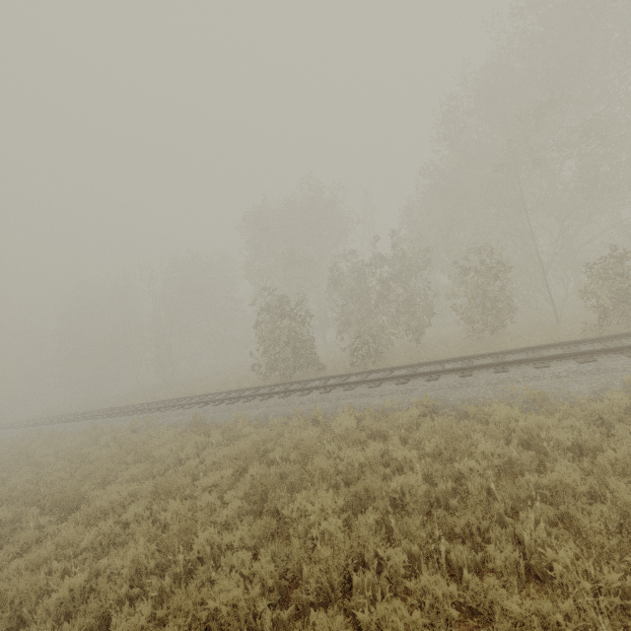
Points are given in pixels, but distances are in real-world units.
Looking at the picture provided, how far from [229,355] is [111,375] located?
18.4 meters

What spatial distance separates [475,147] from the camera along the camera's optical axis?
20172 millimetres

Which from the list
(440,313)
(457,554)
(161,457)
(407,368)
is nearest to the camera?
(457,554)

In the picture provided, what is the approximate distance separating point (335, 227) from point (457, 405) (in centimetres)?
2720

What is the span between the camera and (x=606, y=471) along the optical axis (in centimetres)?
446

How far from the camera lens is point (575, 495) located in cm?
441

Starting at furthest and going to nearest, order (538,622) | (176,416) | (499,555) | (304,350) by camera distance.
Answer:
(304,350), (176,416), (499,555), (538,622)

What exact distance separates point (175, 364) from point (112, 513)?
1212 inches

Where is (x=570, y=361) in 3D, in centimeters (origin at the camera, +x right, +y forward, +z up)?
(703, 870, -126)

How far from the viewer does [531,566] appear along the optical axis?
3.69 metres

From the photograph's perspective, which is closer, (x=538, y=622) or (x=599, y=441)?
(x=538, y=622)

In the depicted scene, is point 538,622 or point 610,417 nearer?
point 538,622

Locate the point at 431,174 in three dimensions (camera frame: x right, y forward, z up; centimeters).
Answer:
(824, 2245, 1007)

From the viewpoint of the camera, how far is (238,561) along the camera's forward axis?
4.62 metres

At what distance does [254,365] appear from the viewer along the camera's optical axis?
2020 centimetres

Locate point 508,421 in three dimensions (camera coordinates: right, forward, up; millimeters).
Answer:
(4155, 6801, -2285)

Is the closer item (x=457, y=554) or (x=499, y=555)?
(x=499, y=555)

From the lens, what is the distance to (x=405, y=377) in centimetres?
1094

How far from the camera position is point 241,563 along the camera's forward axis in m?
4.73

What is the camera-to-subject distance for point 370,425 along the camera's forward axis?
859 centimetres
